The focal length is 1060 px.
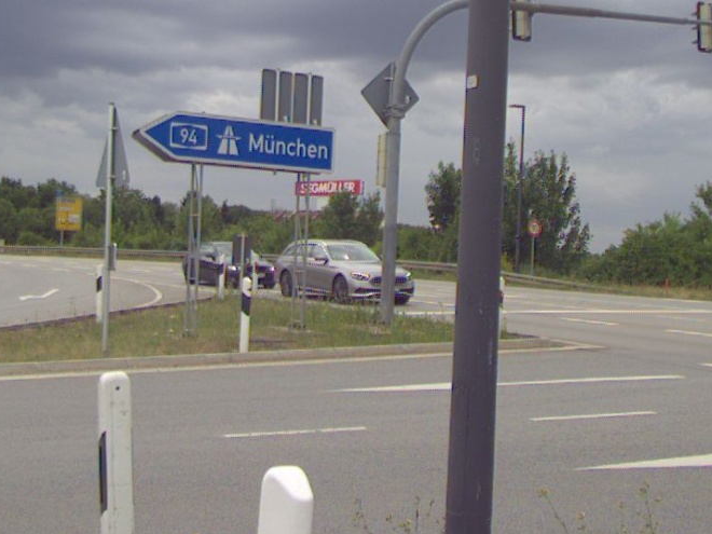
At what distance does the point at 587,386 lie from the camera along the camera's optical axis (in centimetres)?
1147

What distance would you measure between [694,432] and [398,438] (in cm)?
251

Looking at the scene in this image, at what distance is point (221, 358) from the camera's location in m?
13.1

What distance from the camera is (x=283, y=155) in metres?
17.8

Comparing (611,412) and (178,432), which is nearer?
(178,432)

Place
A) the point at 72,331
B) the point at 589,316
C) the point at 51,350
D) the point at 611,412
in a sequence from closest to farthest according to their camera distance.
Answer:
the point at 611,412 < the point at 51,350 < the point at 72,331 < the point at 589,316

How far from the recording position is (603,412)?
9.96 meters

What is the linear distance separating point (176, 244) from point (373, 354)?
2352 inches

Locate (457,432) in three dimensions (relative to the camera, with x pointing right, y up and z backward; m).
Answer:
(0.80, -1.26, -8.56)

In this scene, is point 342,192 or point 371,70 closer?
point 371,70

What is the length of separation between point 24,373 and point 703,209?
38541 mm

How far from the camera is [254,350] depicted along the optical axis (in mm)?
13770

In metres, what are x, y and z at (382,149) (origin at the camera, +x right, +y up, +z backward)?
(0.44, 1.98, -18.60)

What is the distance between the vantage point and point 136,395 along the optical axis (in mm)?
10149

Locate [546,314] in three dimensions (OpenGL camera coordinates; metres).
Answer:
(3.71, -0.89, -21.20)

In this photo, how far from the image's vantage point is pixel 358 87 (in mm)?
19133

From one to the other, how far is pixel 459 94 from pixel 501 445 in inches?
206

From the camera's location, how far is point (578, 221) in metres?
49.3

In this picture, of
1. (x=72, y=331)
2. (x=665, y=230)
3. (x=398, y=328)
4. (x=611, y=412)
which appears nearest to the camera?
(x=611, y=412)

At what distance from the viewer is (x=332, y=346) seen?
14478mm

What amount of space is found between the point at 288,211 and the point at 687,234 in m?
33.1

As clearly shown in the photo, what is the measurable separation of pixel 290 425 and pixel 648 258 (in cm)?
3751

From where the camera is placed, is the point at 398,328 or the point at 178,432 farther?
the point at 398,328
